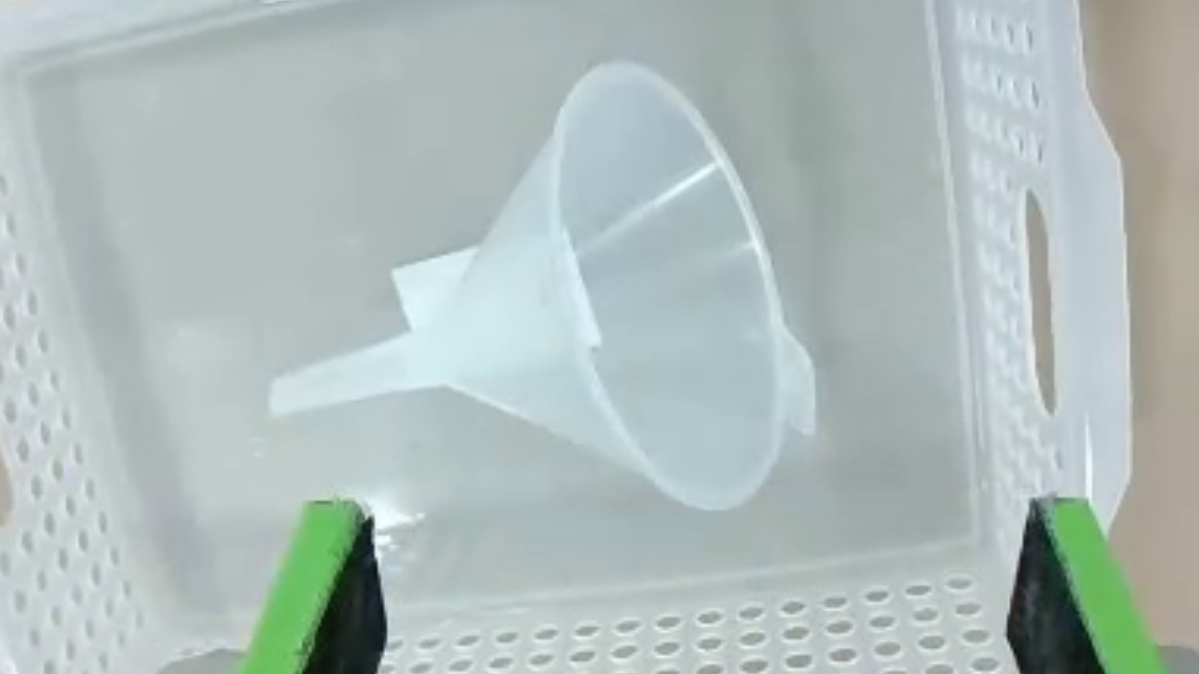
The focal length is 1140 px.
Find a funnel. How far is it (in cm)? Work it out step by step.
Pixel: (675, 285)
Endpoints: (471, 246), (730, 508)
Size in the image = sqrt((730 - 471)^2 + (508 - 246)^2) = 368 px
Physical size ≈ 10.4 cm
Depth = focal length * physical size / size in the image = 1140 * 10.4 / 368 = 32.2 cm
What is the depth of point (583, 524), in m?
0.323
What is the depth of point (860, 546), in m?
0.321
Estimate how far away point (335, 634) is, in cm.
11.5
